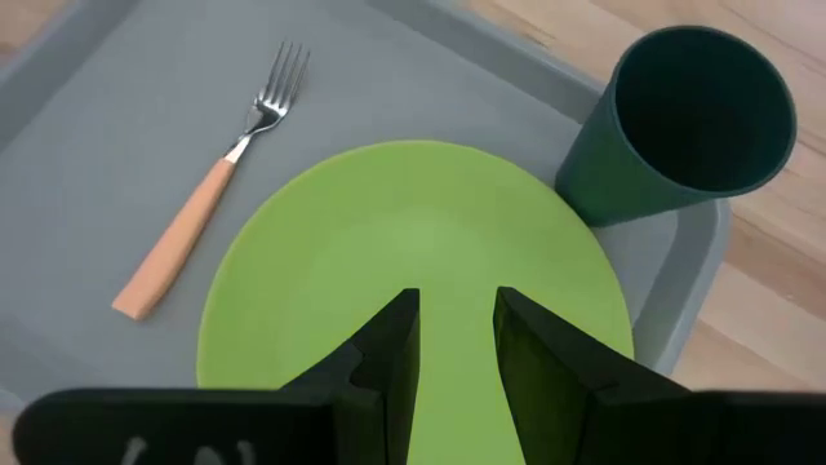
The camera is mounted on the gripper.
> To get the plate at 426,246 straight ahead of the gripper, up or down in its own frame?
down
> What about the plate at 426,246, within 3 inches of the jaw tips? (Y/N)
N
